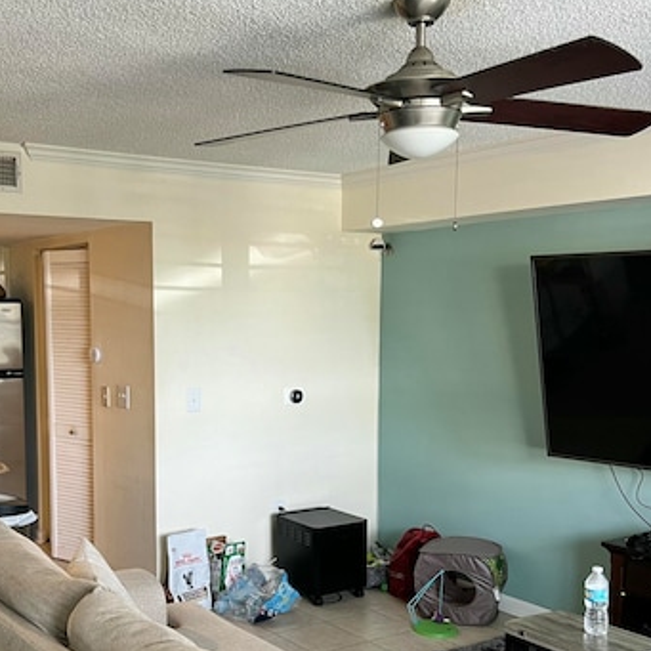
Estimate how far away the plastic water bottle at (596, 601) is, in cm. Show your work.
Edge pixels: (596, 565), (596, 638)
True span ≈ 23.7 cm
Span in pixels = 638 - 565 = 73 px
Focal length ≈ 910 px
Distance from the camera = focal length * true span / span in pixels = 910 * 23.7 / 73 = 295.4 cm
